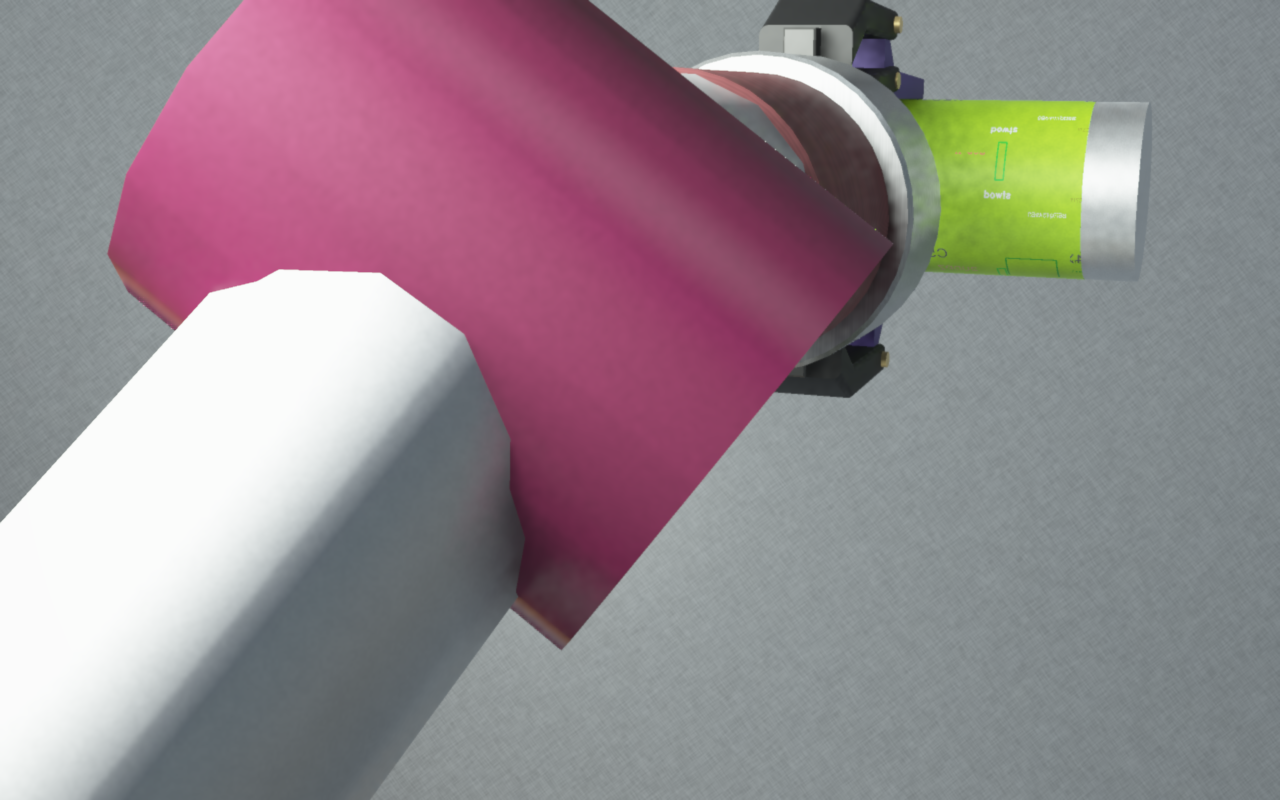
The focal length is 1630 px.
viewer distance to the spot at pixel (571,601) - 23 centimeters
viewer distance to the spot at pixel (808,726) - 143 centimeters
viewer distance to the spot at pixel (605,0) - 148 centimeters
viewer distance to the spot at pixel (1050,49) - 148 centimeters
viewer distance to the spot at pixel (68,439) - 145 centimeters
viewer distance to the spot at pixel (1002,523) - 144 centimeters
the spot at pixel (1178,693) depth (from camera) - 143 centimeters
